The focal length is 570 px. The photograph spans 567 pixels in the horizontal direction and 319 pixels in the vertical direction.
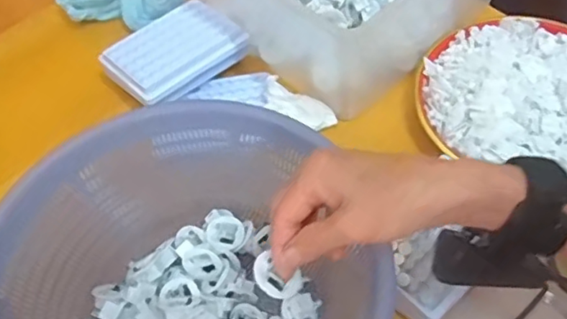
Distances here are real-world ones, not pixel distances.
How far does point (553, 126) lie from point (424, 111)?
122 mm

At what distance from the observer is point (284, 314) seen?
17.67 inches

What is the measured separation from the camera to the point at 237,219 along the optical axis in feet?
1.622

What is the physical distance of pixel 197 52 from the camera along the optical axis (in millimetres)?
596

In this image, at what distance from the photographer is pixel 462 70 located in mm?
566

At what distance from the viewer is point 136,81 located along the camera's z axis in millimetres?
581

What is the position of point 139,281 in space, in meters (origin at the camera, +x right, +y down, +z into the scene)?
(-0.117, 0.101, 0.465)

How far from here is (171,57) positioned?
59.8 centimetres

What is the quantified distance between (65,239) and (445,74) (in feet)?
1.258

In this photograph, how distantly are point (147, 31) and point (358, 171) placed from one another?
1.260ft

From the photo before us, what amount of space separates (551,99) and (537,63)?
0.138 ft

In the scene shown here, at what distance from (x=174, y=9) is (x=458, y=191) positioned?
46.2cm

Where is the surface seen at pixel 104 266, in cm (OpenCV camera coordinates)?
(-15.2, 9.2, 48.8)

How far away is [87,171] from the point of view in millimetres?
467

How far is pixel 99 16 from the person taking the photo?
0.701 m

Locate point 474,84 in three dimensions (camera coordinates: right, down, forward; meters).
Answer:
(0.185, -0.071, 0.551)

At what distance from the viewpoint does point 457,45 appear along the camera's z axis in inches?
23.39
